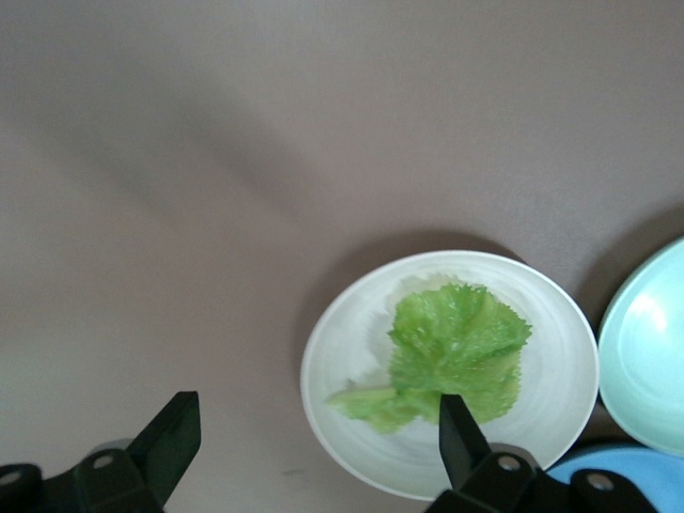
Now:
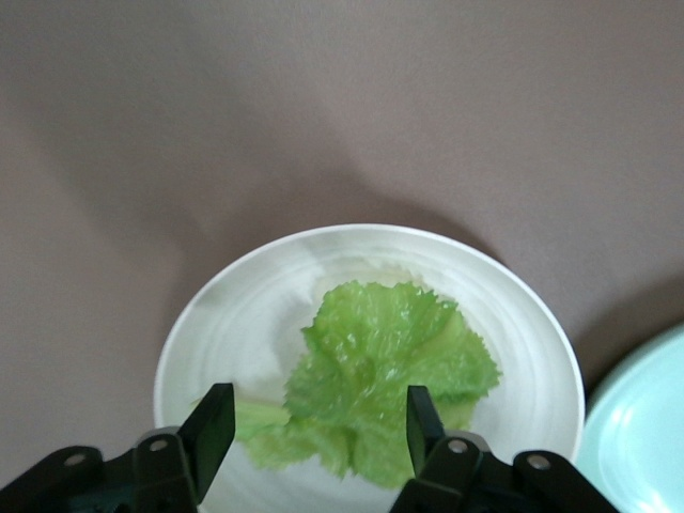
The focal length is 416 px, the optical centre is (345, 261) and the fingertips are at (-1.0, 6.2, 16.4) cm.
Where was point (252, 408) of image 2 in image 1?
[367, 394]
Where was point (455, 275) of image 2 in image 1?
[479, 269]
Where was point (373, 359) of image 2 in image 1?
[439, 339]
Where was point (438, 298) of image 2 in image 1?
[472, 287]
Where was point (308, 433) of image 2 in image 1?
[410, 400]
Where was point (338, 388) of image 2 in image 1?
[422, 365]
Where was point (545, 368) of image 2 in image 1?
[559, 314]
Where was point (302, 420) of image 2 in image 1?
[404, 392]
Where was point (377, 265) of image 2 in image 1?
[425, 277]
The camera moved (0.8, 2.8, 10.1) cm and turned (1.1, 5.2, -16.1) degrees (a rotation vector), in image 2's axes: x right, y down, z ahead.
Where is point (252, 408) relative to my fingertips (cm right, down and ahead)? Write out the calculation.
Match in image 1: (367, 394)
Lens distortion: small
With the camera's turn undone = (367, 394) rotated by (-1.1, -5.2, 16.1) degrees = (290, 399)
Shift in x = 290 − 252 = 38 px
Pixels from centre = 290 − 345 = -55 px
Depth = (focal length × move right − pixels from centre × move ahead) / shift = (416 × 0.8 − (-55) × 10.1) / 38 = (332.8 − (-555.5)) / 38 = 888.3 / 38 = 23.4 cm
Right of the camera = (x − centre x) × depth / focal length = (252 − 345) × 23.4 / 416 = -5.2 cm
Down from the camera = (y − centre y) × depth / focal length = (408 − 261) × 23.4 / 416 = 8.3 cm
Offset = (right, down, depth) − fingertips = (-5.2, 8.3, 23.4) − (-1.0, 6.2, 16.4) = (-4.2, 2.1, 7.0) cm
Between the fingers? no
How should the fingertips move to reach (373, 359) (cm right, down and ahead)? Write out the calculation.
Match in image 1: (439, 339)
Lens distortion: small
With the camera's turn undone = (439, 339) rotated by (-1.1, -5.2, 16.1) degrees = (375, 364)
Shift in y = 364 − 359 = 5 px, too small to triangulate
Estimated depth ≈ 21.6 cm
Right of the camera = (x − centre x) × depth / focal length = (373 − 345) × 21.6 / 416 = 1.5 cm
Down from the camera = (y − centre y) × depth / focal length = (359 − 261) × 21.6 / 416 = 5.1 cm
Offset = (right, down, depth) − fingertips = (1.5, 5.1, 21.6) − (-1.0, 6.2, 16.4) = (2.5, -1.1, 5.2) cm
Between the fingers? no
